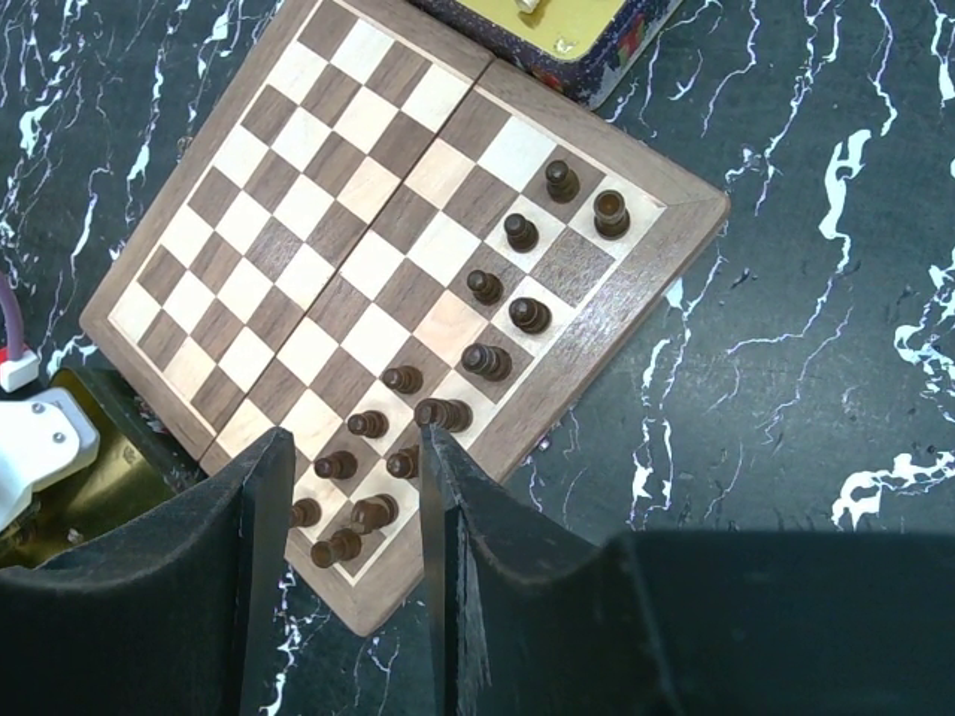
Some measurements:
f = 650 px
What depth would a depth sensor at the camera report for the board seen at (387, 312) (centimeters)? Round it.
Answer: 35
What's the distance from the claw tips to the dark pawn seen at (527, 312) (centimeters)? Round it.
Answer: 16
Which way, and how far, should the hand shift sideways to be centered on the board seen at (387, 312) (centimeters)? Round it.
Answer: right: 1
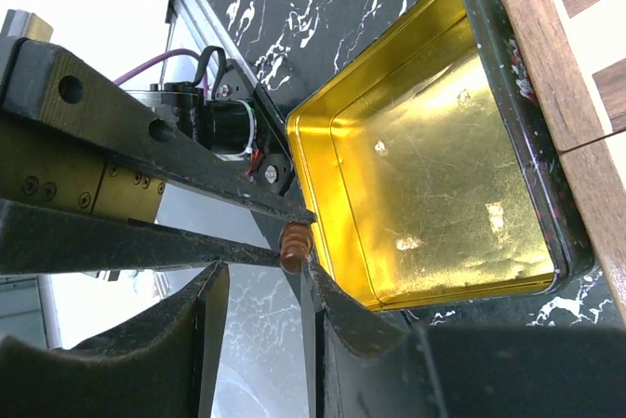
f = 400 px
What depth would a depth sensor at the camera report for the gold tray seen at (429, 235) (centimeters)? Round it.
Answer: 29
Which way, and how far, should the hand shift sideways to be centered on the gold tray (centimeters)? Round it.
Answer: right: 11
